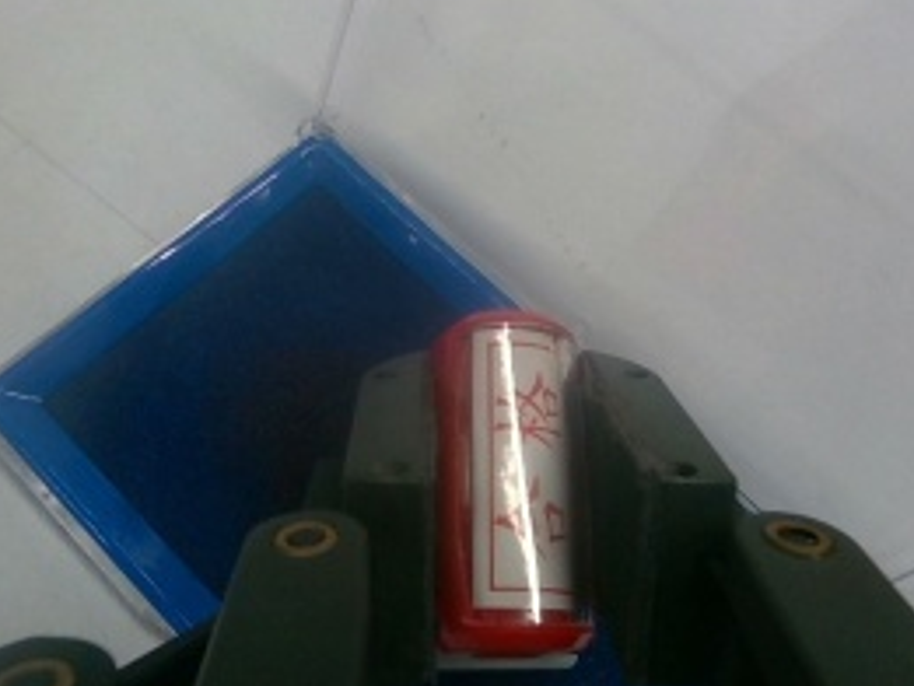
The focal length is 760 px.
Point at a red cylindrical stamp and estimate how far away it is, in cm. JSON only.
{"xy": [513, 610], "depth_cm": 8.6}
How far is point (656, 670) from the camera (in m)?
0.078
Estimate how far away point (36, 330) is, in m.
0.154
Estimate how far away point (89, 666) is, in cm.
6.0
